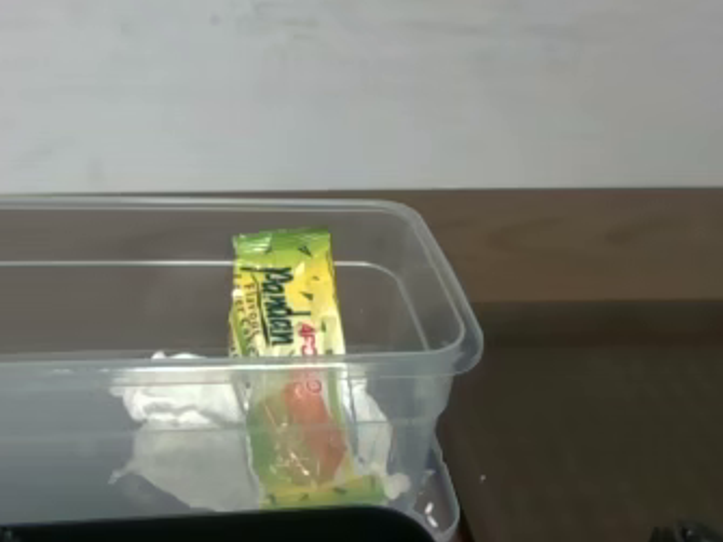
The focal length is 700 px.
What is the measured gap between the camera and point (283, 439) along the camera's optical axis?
25.7 cm

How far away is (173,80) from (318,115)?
11.9cm

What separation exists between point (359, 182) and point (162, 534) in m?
0.43

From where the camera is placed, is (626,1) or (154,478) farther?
(626,1)

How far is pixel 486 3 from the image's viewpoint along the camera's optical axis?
579mm

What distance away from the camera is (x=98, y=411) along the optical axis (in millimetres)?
230

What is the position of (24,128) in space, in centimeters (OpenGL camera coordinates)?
(-26.6, 11.2, -54.8)

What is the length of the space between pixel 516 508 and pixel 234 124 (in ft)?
1.29

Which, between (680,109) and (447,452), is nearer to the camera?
(447,452)

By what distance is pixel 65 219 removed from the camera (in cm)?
32.4

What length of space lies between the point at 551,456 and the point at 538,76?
14.88 inches

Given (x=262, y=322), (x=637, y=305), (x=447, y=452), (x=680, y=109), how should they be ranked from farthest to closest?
(x=680, y=109)
(x=637, y=305)
(x=447, y=452)
(x=262, y=322)

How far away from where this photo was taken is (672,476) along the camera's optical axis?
342 millimetres

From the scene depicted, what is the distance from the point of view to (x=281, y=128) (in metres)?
0.59

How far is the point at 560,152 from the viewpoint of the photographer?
65.6cm

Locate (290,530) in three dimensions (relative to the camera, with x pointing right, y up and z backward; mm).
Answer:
(-26, -94, -249)

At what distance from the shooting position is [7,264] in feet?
1.09

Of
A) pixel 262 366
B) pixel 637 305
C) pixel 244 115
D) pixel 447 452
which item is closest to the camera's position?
pixel 262 366

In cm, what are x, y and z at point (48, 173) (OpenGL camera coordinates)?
(-25.7, 7.9, -56.8)

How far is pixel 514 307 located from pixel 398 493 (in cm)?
20.6

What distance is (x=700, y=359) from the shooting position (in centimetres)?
43.1

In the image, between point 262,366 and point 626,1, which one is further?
point 626,1

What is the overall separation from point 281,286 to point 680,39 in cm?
48.5
